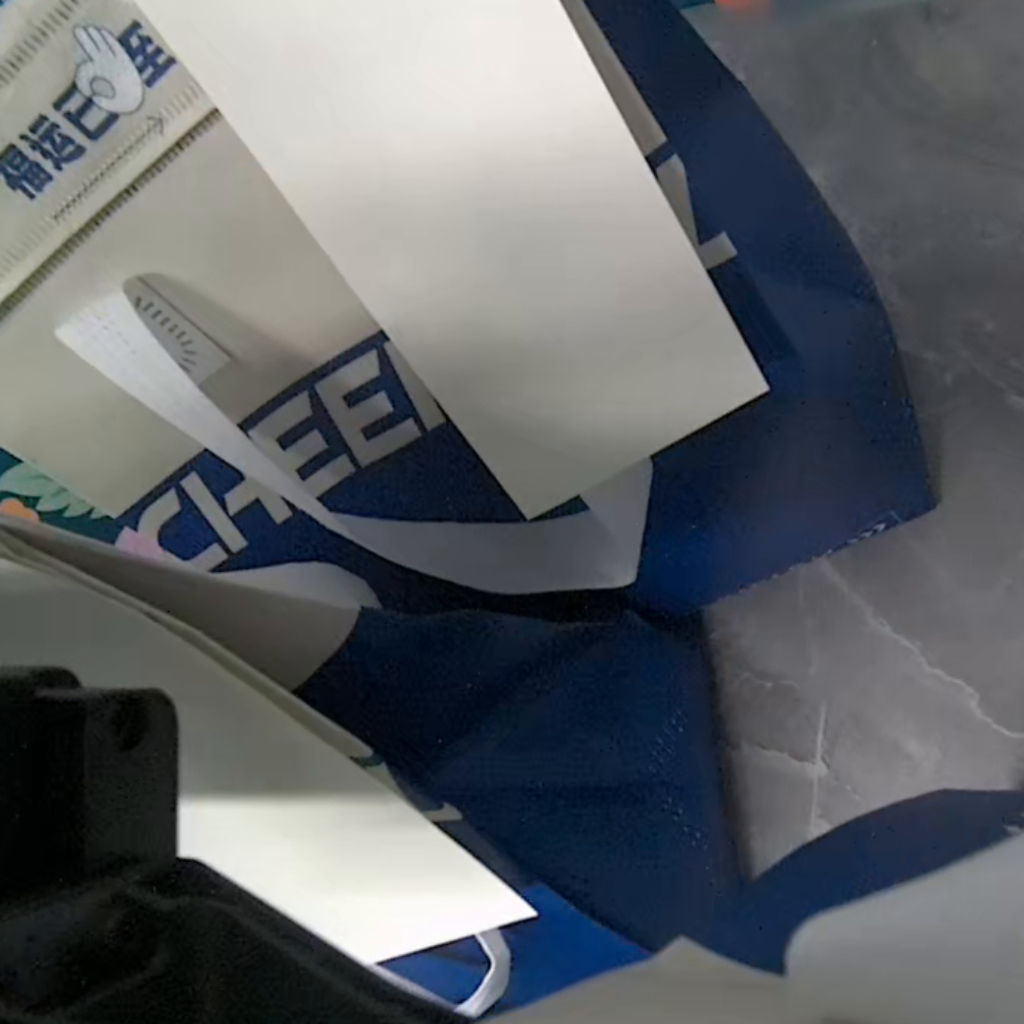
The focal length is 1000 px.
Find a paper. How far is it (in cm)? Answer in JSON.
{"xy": [363, 6], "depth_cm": 18.2}
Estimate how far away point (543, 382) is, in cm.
23.3
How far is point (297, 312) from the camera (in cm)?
23.8
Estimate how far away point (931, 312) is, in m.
0.388
